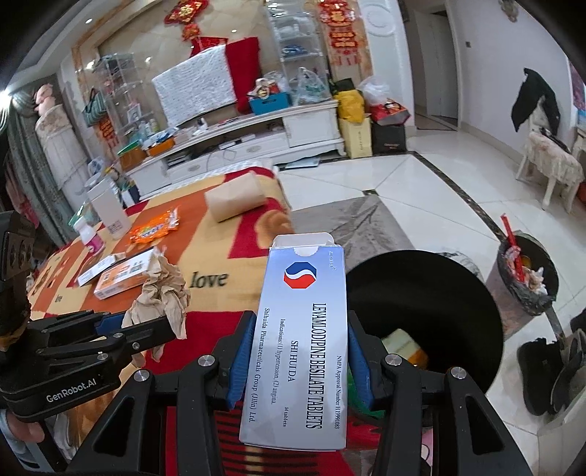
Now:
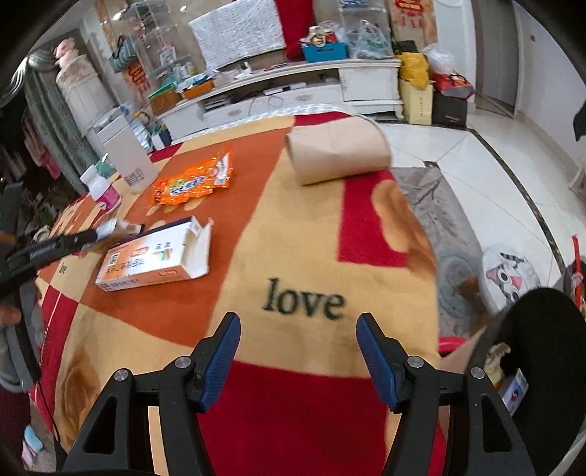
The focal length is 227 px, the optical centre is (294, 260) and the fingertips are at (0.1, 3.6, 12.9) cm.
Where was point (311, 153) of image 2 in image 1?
[217, 202]
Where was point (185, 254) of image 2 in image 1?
[150, 265]
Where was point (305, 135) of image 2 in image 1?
[214, 192]
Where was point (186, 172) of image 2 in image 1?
[152, 221]
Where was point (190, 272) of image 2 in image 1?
[152, 275]
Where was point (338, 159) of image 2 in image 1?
[232, 203]
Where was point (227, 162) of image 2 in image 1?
[176, 213]
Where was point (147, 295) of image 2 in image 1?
[127, 295]
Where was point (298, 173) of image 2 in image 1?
[213, 215]
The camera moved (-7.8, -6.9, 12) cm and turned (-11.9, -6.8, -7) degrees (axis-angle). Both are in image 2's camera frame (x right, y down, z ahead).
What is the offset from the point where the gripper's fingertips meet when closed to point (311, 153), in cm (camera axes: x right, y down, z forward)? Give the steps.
Match in image 1: (217, 202)
Lens distortion: too large to triangulate
Estimated depth ≈ 17.8 cm
Right of the camera ≈ 1.4 cm
Down from the camera ≈ -9.1 cm
From the fingertips = (right, down, depth) - fingertips = (1.4, -9.1, 17.8) - (0.1, 3.6, 12.9) = (1.3, -12.7, 4.9) cm
Between the fingers? no
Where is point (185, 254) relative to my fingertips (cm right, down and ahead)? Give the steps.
Match in image 1: (150, 265)
Lens distortion: significant, but it mostly cancels in the depth
With the camera's turn undone = (150, 265) rotated by (11.9, 6.8, 7) degrees = (186, 203)
Parallax in y = 203 - 254 = -51 px
Pixels from centre = 203 - 260 = -57 px
Depth = (focal length * move down - pixels from centre * move ahead) / parallax = (227 * (-6.9) - (-57) * 12) / (-51) = (-1566.3 - (-684)) / (-51) = -882.3 / (-51) = 17.3 cm
Right of the camera ≈ -9.0 cm
Down from the camera ≈ -0.5 cm
From the fingertips = (right, down, depth) - fingertips = (-9.0, -0.5, 17.3) - (0.1, 3.6, 12.9) = (-9.1, -4.1, 4.4) cm
Between the fingers? no
